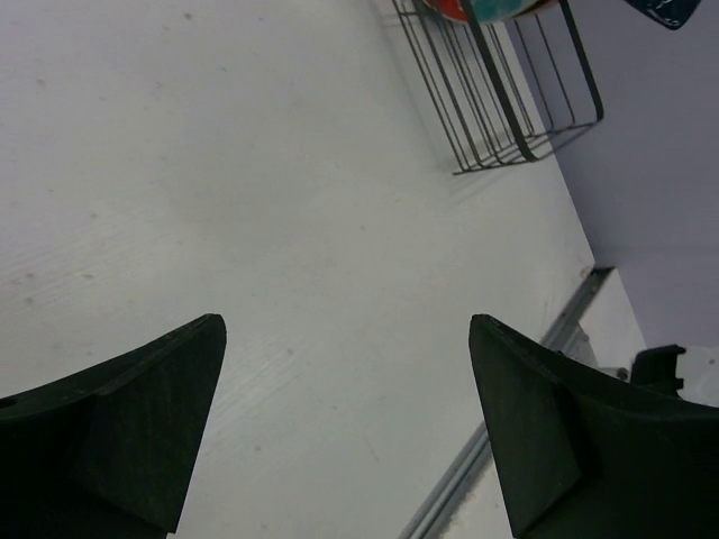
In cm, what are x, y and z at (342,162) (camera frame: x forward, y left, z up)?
(42.9, 2.0, 11.1)

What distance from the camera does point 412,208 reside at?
19.06 inches

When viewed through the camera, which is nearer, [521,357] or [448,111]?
[521,357]

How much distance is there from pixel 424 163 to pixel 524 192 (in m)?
0.21

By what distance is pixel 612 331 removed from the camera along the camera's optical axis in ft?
2.44

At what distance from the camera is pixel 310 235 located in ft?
1.29

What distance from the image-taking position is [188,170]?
1.086 feet

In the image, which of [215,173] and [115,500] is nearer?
[115,500]

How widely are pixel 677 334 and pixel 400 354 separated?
627mm

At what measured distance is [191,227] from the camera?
1.070 feet

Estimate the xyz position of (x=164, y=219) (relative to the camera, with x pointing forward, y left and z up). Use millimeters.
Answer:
(315, 143, 40)

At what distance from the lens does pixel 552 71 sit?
2.295 feet

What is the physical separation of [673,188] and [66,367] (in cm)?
81.1

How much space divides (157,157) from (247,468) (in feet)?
0.79

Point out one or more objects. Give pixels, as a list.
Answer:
- rack [506,101]

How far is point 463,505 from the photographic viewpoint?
45.9 cm

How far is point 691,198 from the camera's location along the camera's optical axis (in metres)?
0.67

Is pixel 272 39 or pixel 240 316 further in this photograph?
pixel 272 39
